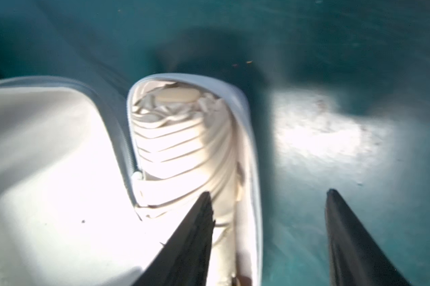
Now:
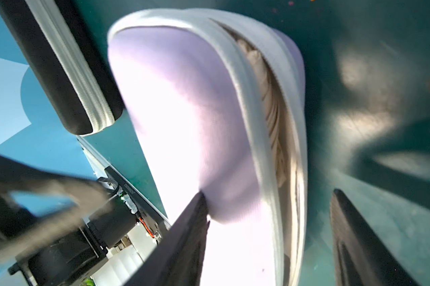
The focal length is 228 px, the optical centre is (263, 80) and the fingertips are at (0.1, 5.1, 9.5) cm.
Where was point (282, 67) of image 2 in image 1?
[236, 105]
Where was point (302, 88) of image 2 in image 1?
[247, 118]
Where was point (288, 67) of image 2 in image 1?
[239, 104]
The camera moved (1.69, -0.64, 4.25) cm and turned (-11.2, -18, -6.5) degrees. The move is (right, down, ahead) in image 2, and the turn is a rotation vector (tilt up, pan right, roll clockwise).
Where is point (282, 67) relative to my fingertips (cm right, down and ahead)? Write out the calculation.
Match in image 1: (236, 105)
Lens distortion: small
Corrected for the turn = (236, 105) rotated by (11.2, 18, 6.5) degrees = (308, 61)
Disparity in x = 308 − 282 = 26 px
Pixels from centre = 308 − 263 = 45 px
Depth = (focal length × move right − pixels from centre × move ahead) / disparity = (228 × 1.69 − 45 × 4.25) / 26 = (385.32 − 191.25) / 26 = 194.07 / 26 = 7.5 cm
Right of the camera = (x − centre x) × depth / focal length = (282 − 263) × 7.5 / 228 = 0.6 cm
Down from the camera = (y − centre y) × depth / focal length = (67 − 80) × 7.5 / 228 = -0.4 cm
Offset = (right, down, depth) − fingertips = (0.6, -0.4, 7.5) − (0.1, 5.1, 9.5) = (0.5, -5.5, -2.0) cm
Would closing now pinch that exact spot? no
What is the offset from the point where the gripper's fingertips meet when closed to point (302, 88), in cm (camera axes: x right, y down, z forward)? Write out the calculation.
Match in image 1: (247, 118)
Lens distortion: small
Corrected for the turn = (247, 118) rotated by (11.2, 18, 6.5) degrees = (318, 75)
Disparity in x = 318 − 302 = 16 px
Pixels from centre = 318 − 263 = 55 px
Depth = (focal length × move right − pixels from centre × move ahead) / disparity = (228 × 1.69 − 55 × 4.25) / 16 = (385.32 − 233.75) / 16 = 151.57 / 16 = 9.5 cm
Right of the camera = (x − centre x) × depth / focal length = (302 − 263) × 9.5 / 228 = 1.6 cm
Down from the camera = (y − centre y) × depth / focal length = (88 − 80) × 9.5 / 228 = 0.3 cm
Offset = (right, down, depth) − fingertips = (1.6, 0.3, 9.5) − (0.1, 5.1, 9.5) = (1.5, -4.8, 0.0) cm
Would closing now pinch that exact spot? no
